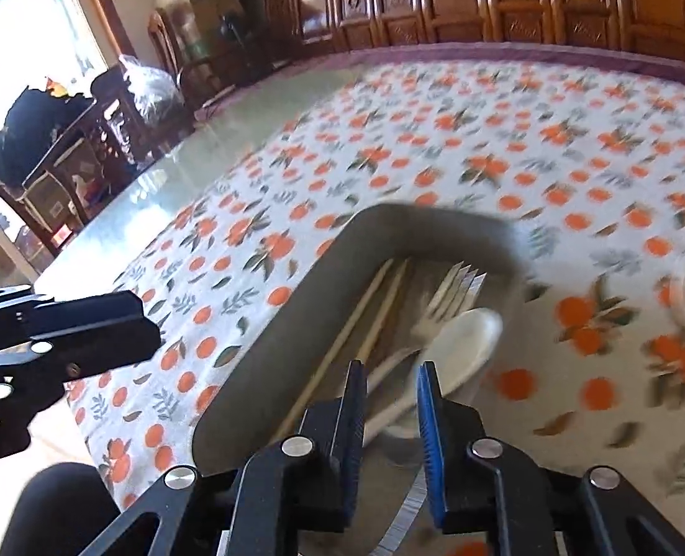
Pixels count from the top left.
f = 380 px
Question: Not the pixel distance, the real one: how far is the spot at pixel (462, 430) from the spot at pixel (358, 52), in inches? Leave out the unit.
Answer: 64.3

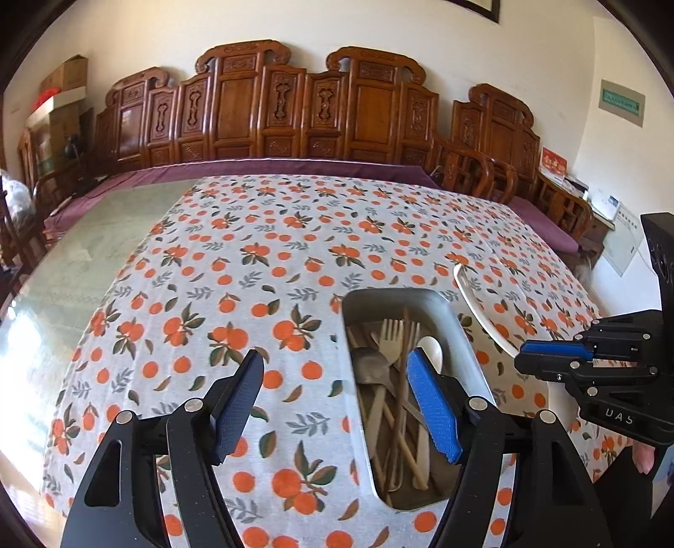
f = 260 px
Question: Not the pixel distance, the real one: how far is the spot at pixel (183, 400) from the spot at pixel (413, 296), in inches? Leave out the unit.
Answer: 10.6

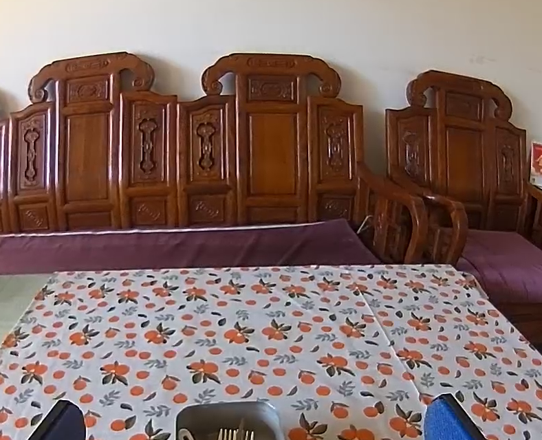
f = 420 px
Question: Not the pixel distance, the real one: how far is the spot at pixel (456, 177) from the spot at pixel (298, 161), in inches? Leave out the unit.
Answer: 26.7

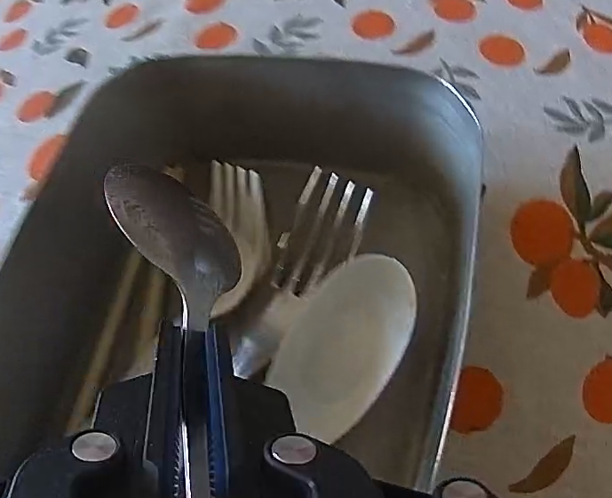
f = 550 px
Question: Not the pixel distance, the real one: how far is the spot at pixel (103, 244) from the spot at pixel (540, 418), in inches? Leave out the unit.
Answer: 6.1

